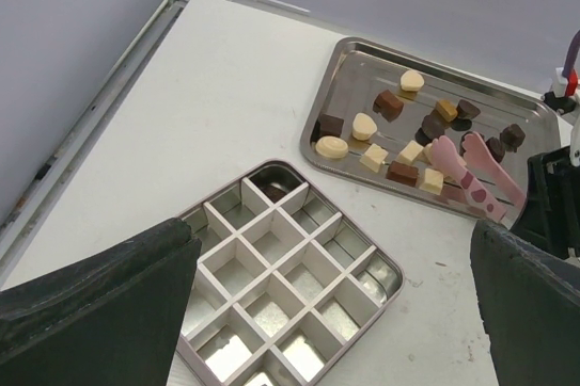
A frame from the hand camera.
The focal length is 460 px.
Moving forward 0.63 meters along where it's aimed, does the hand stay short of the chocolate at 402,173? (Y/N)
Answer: N
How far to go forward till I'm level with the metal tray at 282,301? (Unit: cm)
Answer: 9.0 centimeters in the pointing direction.
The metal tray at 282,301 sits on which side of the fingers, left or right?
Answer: Left for the metal tray at 282,301.
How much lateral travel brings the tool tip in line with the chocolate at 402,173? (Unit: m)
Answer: Approximately 0.070 meters right.
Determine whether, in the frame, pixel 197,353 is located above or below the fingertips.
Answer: Pixel 197,353 appears below the fingertips in the frame.
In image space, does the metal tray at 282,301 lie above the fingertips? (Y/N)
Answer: N.
